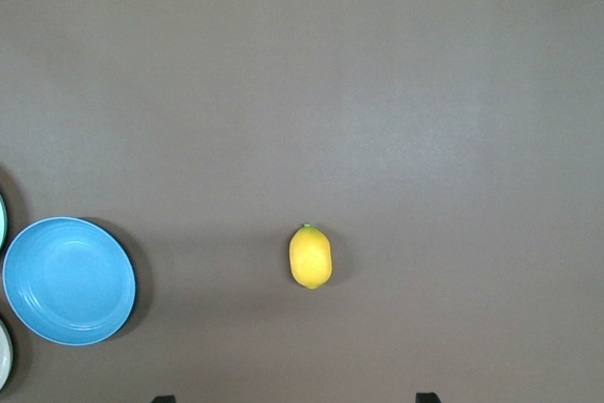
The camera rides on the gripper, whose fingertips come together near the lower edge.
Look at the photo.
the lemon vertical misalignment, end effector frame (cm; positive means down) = -2
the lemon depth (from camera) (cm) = 55
